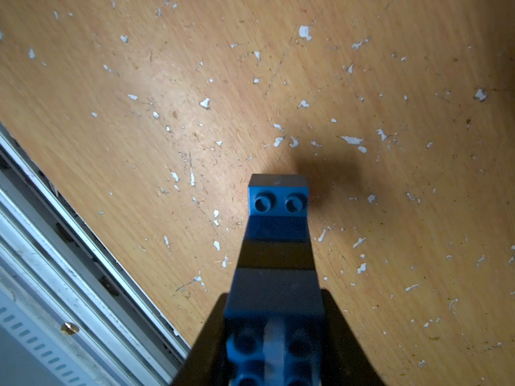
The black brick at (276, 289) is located 1.7 cm from the end effector's fingertips.
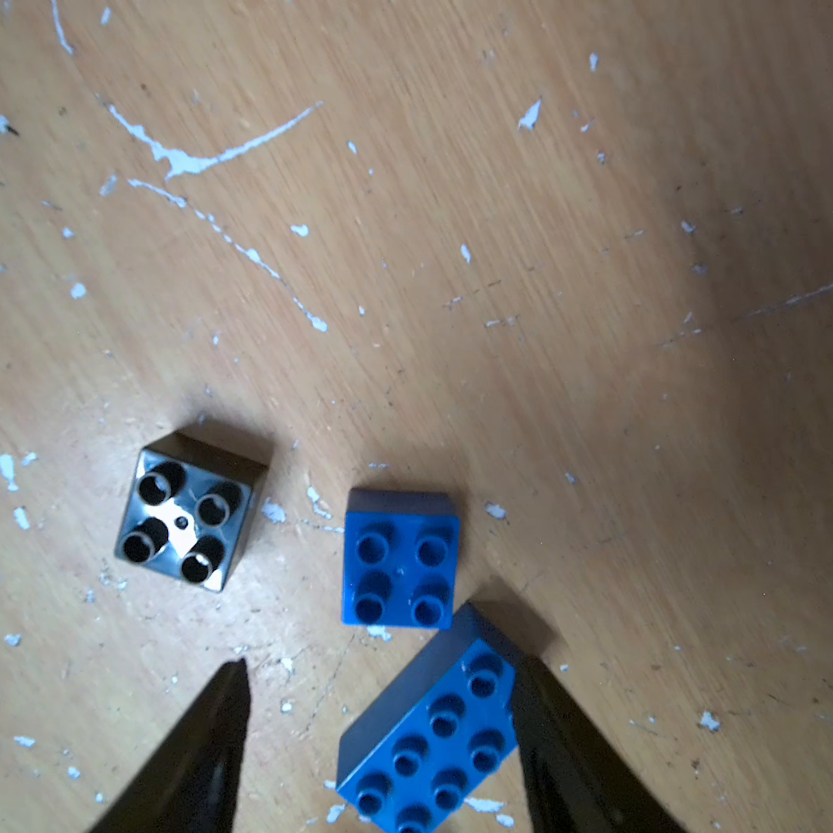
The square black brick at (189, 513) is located 6.4 cm from the end effector's fingertips.
